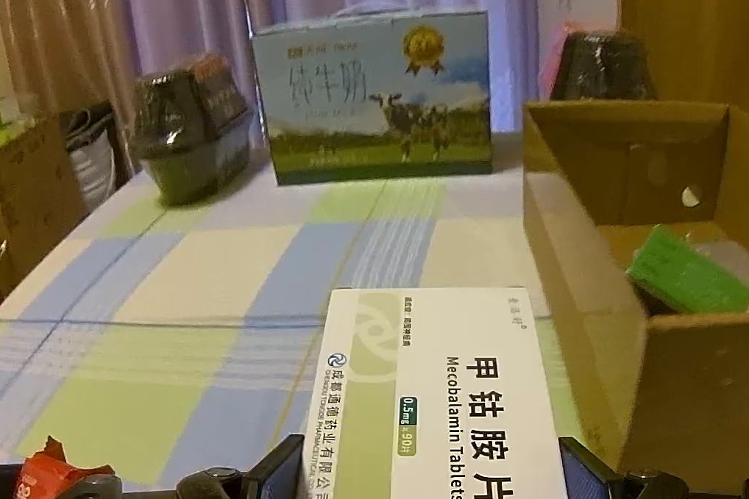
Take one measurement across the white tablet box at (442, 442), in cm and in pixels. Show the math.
True size ≈ 6.2 cm
Edges: (304, 437), (558, 447)
Size in the image = √((558 - 304)² + (447 - 437)²) = 254 px
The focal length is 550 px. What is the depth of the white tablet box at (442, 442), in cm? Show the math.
Distance = focal length · true size / size in the image = 550 · 6.2 / 254 = 13.4 cm
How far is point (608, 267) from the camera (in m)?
0.23
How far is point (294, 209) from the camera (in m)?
0.62
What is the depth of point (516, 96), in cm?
148.8
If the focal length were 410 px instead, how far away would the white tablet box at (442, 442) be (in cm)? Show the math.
Distance = focal length · true size / size in the image = 410 · 6.2 / 254 = 10.0 cm
